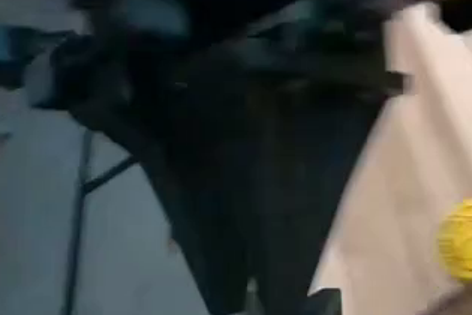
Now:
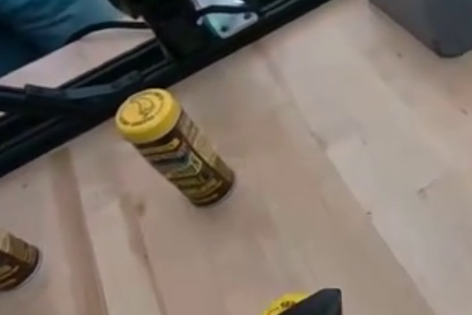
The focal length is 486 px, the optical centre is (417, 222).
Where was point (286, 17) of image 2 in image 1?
out of view
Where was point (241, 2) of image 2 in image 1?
out of view
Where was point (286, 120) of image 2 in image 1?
out of view
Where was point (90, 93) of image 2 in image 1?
out of view
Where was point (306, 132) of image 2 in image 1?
out of view
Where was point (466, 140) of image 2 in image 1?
out of view
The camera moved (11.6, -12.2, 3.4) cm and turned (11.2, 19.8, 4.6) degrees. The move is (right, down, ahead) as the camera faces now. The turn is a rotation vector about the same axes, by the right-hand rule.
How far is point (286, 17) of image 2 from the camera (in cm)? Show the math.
Same point in image 1: out of view, so can't triangulate
Estimated depth: about 58.3 cm
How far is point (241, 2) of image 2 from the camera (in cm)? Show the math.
Same point in image 1: out of view, so can't triangulate
Estimated depth: about 57.5 cm
